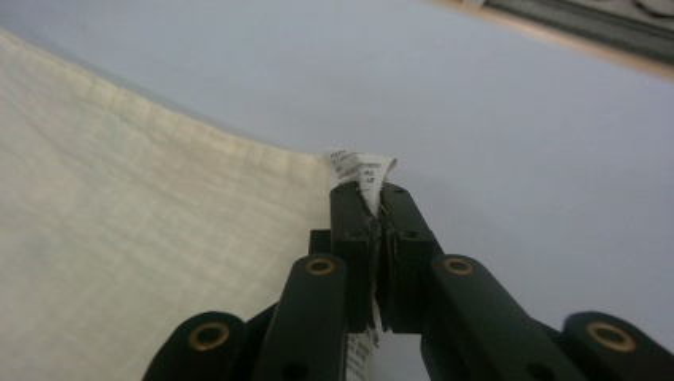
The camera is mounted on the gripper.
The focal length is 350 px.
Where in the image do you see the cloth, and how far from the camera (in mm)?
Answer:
column 143, row 238, 144 millimeters
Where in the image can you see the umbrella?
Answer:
Umbrella not found.
